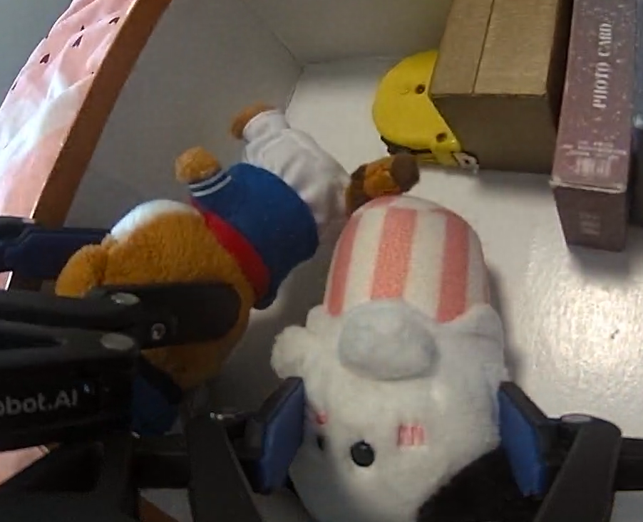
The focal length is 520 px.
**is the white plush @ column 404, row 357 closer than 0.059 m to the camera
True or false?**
False.

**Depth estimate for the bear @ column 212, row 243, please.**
0.150 m.

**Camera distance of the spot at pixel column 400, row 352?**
0.121 m.

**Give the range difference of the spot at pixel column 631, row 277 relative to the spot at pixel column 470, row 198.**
-0.039 m.

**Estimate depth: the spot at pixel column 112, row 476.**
0.075 m.

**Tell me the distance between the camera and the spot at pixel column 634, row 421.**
0.132 m.

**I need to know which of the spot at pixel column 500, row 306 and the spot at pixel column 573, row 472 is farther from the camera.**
The spot at pixel column 500, row 306.

